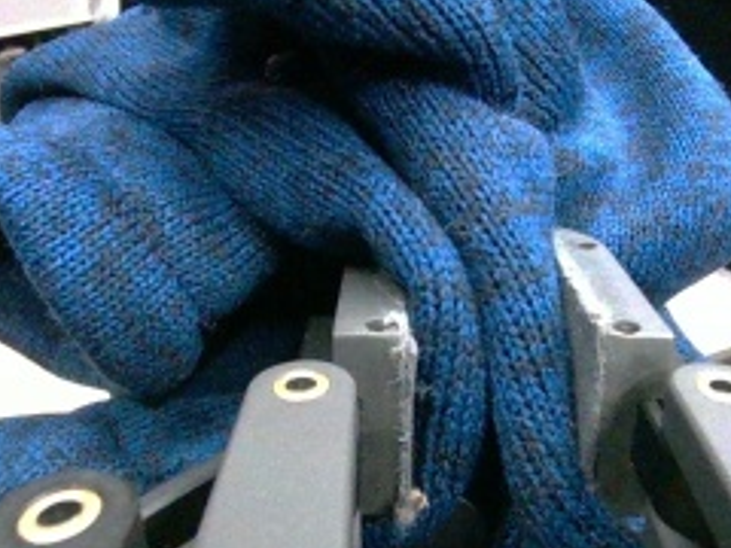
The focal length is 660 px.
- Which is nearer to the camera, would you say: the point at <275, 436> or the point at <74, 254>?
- The point at <275, 436>.
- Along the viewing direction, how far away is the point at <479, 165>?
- Around 8.6 cm.
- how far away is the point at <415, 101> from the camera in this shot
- Around 8.9 cm.
